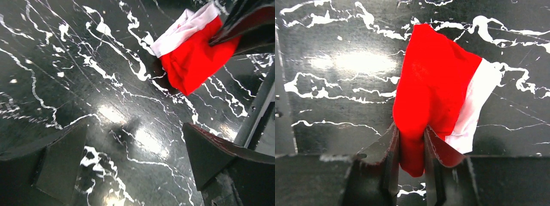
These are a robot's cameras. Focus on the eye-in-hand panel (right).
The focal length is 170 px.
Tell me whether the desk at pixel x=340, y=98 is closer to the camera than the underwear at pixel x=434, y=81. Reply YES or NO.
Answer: NO
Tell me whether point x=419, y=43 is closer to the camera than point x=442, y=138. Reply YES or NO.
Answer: YES
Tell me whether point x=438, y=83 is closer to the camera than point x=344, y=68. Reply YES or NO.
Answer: YES
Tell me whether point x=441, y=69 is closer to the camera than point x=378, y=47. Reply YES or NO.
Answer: YES
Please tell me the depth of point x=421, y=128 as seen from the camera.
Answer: Somewhere near 0.117 m.
